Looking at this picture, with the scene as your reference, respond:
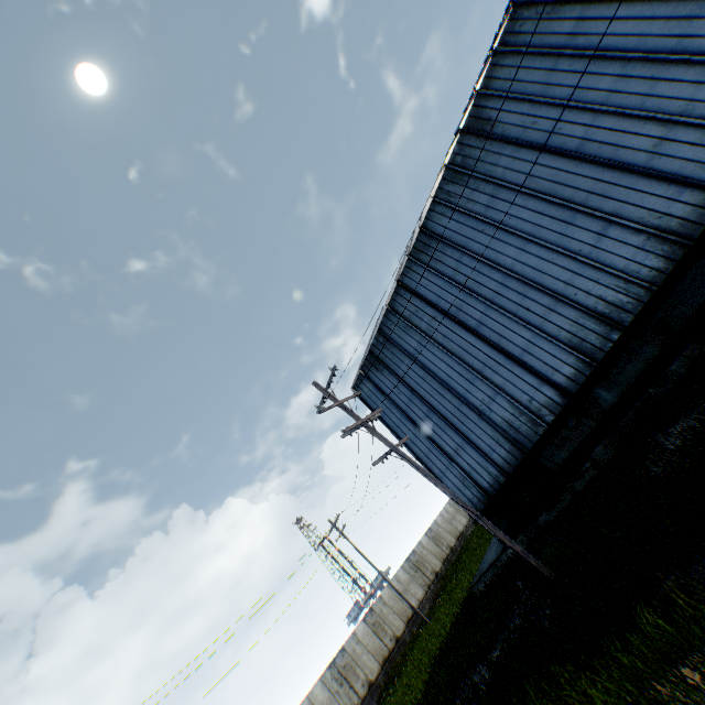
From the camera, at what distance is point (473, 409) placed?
1582 centimetres

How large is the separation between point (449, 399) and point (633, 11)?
14.6 metres

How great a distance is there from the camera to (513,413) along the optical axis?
1447 cm

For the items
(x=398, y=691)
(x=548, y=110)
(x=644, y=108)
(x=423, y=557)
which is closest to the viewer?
(x=644, y=108)

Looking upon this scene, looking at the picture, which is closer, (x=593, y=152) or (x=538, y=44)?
(x=593, y=152)

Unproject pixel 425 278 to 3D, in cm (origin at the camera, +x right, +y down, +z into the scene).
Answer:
(359, -364, 1727)

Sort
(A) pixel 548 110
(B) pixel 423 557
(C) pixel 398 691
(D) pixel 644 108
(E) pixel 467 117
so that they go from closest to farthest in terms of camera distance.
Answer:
(D) pixel 644 108, (A) pixel 548 110, (E) pixel 467 117, (C) pixel 398 691, (B) pixel 423 557

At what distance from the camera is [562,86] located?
12.5 meters

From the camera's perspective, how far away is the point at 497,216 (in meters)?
14.5

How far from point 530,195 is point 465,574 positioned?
71.7 feet

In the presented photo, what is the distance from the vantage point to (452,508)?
39.9m

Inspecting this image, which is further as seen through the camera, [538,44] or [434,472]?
[434,472]

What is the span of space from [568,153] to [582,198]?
1.67m

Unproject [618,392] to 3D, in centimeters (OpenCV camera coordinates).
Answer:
(904, 137, 1198)

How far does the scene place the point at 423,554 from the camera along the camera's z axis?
110 ft

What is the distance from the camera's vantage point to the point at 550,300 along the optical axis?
1319 cm

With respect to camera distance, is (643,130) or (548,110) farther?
(548,110)

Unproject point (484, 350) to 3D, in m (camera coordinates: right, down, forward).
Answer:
(5.70, -0.07, 15.26)

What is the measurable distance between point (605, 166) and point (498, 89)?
559 cm

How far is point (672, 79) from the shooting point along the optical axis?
1036 centimetres

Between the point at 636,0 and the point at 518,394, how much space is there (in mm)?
13164

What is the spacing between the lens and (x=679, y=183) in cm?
1040

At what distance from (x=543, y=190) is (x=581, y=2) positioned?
5914mm
